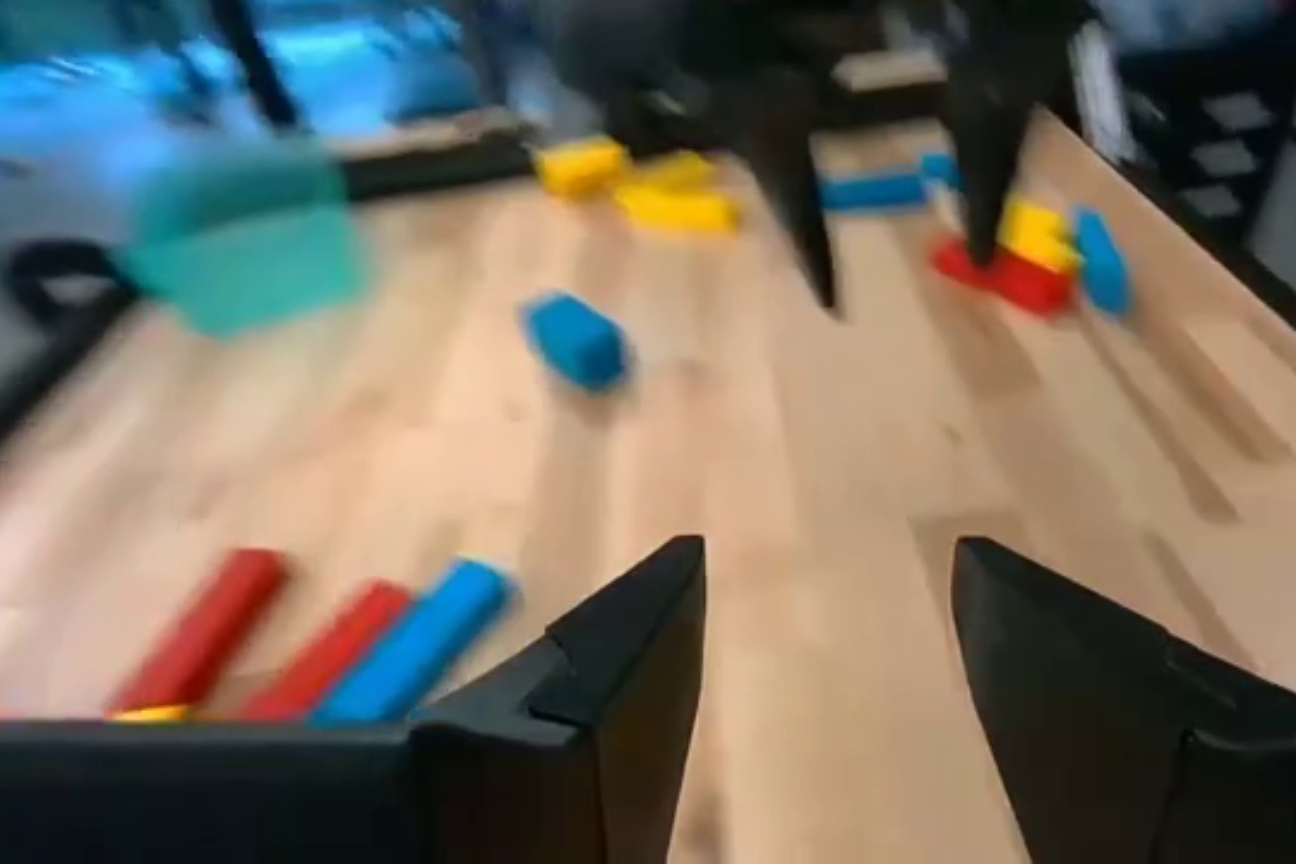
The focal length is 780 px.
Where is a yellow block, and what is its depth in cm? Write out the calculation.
Position in the image: (582, 166)
Edge pixels: (541, 178), (628, 157)
Span in the image = √((628 - 541)² + (178 - 157)²) = 89 px
Real span ≈ 7.2 cm
Distance = focal length × real span / span in the image = 780 × 7.2 / 89 = 63.1 cm
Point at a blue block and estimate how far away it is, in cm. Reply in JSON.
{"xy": [385, 685], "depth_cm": 28.4}
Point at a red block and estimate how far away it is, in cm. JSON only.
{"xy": [176, 675], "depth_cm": 29.8}
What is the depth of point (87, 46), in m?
3.722
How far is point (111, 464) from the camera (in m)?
0.428
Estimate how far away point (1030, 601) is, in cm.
8.3
